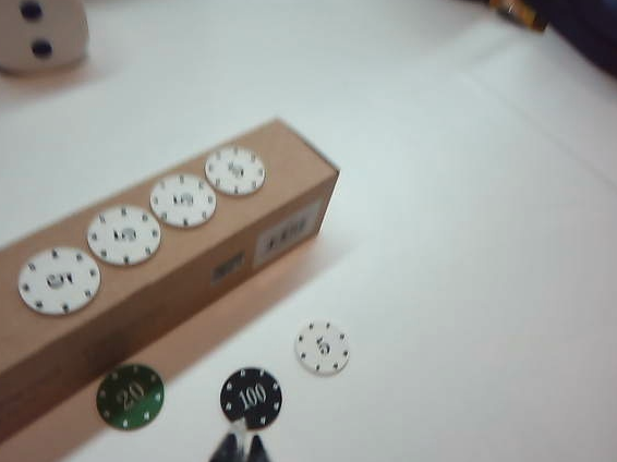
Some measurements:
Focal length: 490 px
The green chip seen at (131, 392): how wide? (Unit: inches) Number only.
1.5
